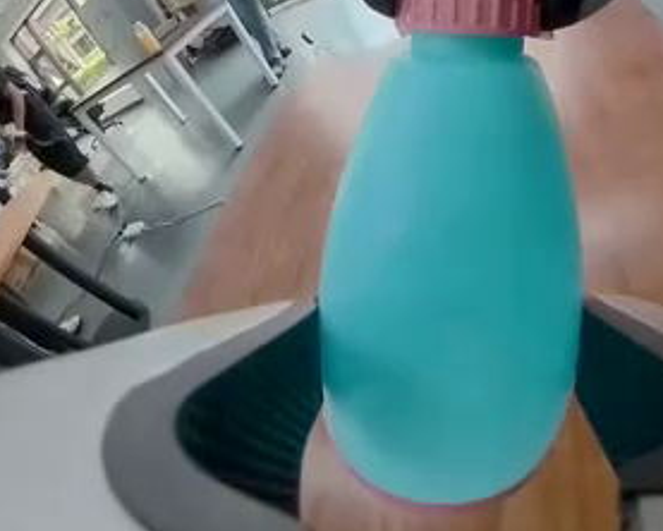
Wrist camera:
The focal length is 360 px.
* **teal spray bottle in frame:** 1.
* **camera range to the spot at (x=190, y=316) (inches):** 16.4
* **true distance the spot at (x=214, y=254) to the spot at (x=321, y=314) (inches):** 14.5
